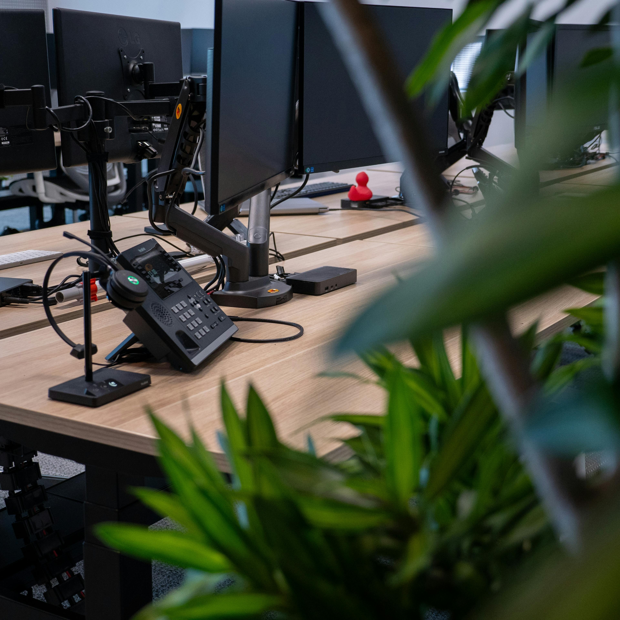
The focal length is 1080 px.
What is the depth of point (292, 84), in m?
1.992
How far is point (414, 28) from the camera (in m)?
2.229
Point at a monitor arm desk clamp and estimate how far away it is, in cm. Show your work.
Position in the image: (201, 232)
Opposite edges: (181, 89), (261, 306)
Size in pixels = √((261 − 181)² + (306 − 89)²) = 231 px
Physical size ≈ 39.7 cm
Depth = focal length × physical size / size in pixels = 1080 × 39.7 / 231 = 185.6 cm
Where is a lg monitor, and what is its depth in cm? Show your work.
Position in the image: (340, 97)
Opposite edges: (299, 169), (417, 8)
Size in pixels = √((417 − 299)² + (169 − 8)²) = 200 px
Physical size ≈ 38.9 cm
Depth = focal length × physical size / size in pixels = 1080 × 38.9 / 200 = 210.1 cm
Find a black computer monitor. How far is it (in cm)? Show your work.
Position in the image: (111, 72)
Opposite edges: (106, 15), (125, 162)
Size in pixels = √((125 − 106)² + (162 − 15)²) = 148 px
Physical size ≈ 31.1 cm
Depth = focal length × physical size / size in pixels = 1080 × 31.1 / 148 = 226.9 cm
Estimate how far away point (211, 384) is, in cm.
153.7
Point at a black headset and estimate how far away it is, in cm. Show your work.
Position in the image: (110, 280)
Opposite edges: (43, 306), (137, 275)
Size in pixels = √((137 − 43)² + (306 − 275)²) = 99 px
Physical size ≈ 13.8 cm
Depth = focal length × physical size / size in pixels = 1080 × 13.8 / 99 = 150.5 cm
